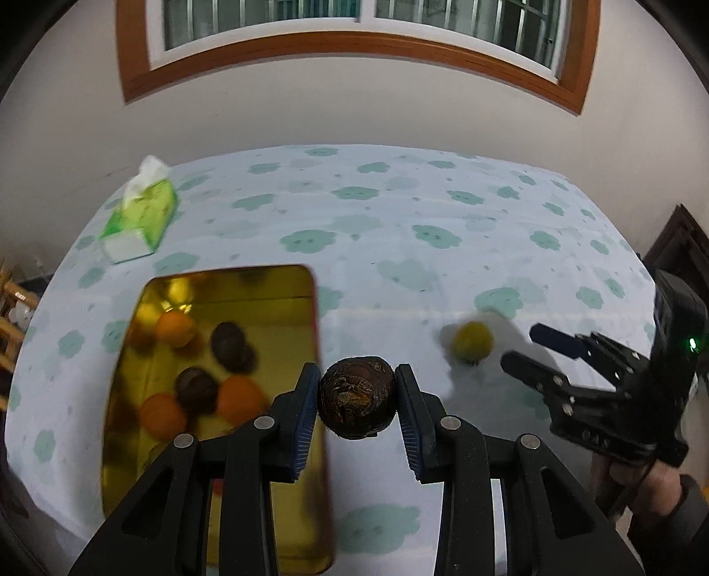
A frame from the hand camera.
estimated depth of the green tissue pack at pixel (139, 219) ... 27.8 cm.
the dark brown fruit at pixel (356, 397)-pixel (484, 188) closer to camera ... The dark brown fruit at pixel (356, 397).
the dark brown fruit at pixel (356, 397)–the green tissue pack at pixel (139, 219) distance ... 37.9 cm.
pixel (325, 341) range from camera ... 24.3 cm.
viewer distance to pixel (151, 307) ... 21.5 cm.
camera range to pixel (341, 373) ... 10.9 cm.
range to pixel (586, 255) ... 35.5 cm.
